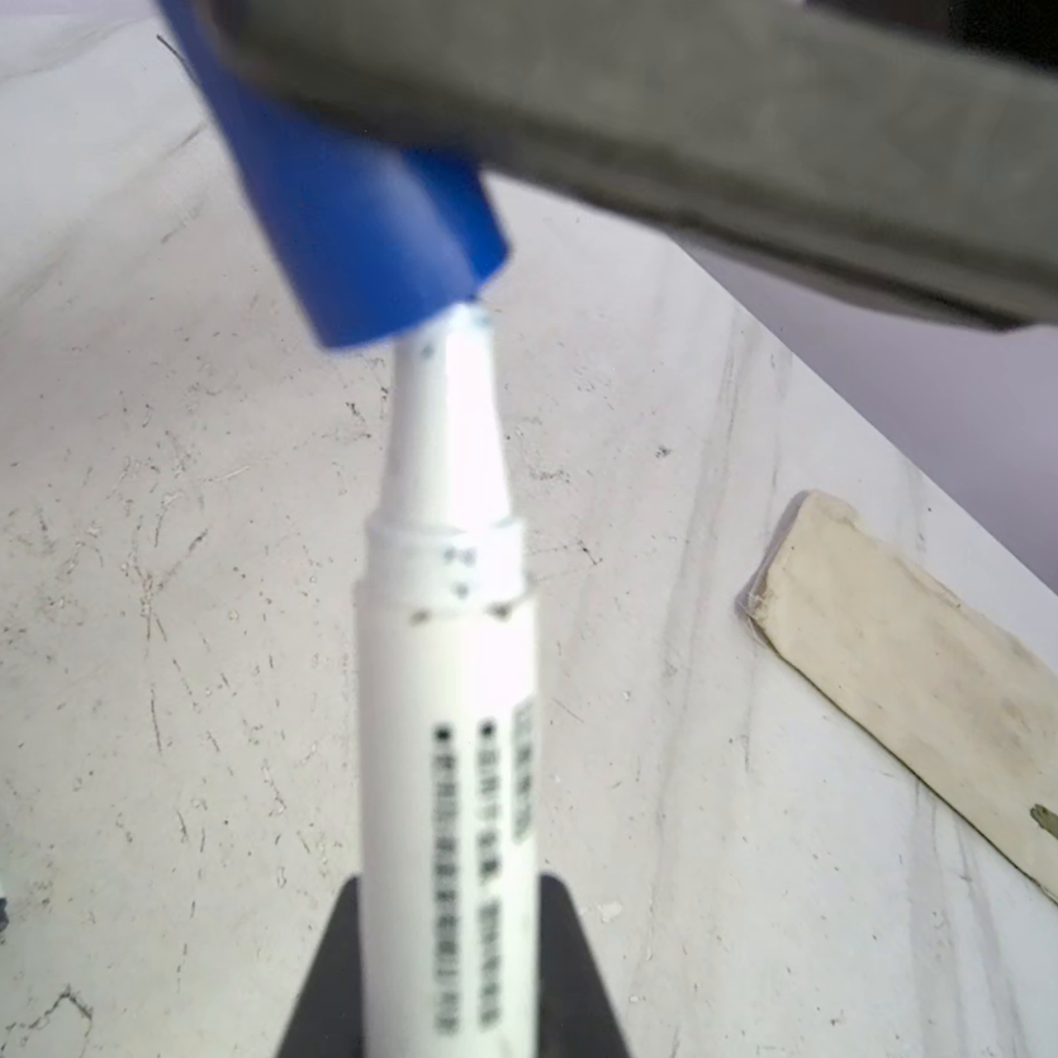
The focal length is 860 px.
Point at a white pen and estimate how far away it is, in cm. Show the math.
Position in the image: (477, 1039)
Edge pixels: (360, 760), (535, 759)
Size in pixels = sqrt((535 - 360)^2 + (760 - 759)^2) = 175 px
True size ≈ 1.2 cm
Depth = focal length * true size / size in pixels = 860 * 1.2 / 175 = 5.9 cm
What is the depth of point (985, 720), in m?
0.419
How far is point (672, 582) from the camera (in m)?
0.408
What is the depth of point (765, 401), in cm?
54.5
